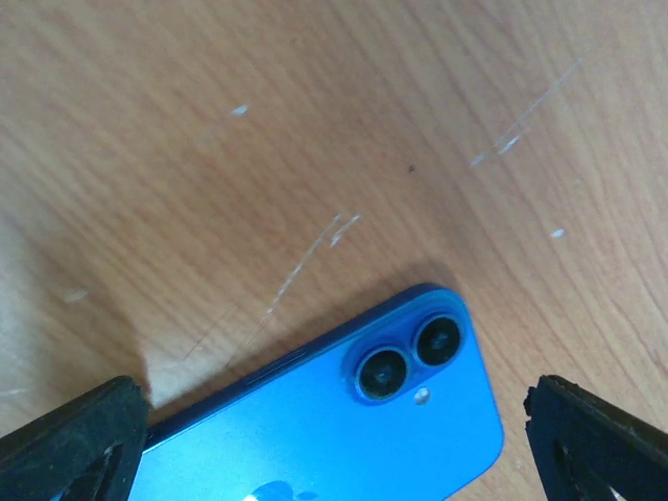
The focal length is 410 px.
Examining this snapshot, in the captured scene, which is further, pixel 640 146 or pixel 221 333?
pixel 640 146

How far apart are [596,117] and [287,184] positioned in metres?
0.10

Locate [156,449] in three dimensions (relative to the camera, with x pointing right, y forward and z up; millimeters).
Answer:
(-41, 95, -47)

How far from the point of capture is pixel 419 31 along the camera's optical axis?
101mm

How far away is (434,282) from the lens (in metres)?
0.12

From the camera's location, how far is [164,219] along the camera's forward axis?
0.09 m

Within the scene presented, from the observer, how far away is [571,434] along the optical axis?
76 mm

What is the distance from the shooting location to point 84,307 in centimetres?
9.0

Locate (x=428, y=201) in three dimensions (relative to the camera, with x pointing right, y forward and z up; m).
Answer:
(0.027, 0.113, 0.014)

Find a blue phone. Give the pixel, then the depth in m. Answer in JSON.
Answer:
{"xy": [343, 427], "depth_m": 0.111}

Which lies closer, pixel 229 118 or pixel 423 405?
pixel 229 118

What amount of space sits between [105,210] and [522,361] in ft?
0.44

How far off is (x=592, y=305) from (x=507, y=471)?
0.223ft

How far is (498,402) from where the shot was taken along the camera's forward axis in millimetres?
139

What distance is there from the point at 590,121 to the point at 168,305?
0.13 meters

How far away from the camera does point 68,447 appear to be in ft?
0.23

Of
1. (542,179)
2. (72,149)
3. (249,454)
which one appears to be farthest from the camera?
(542,179)

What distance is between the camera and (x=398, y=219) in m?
0.11
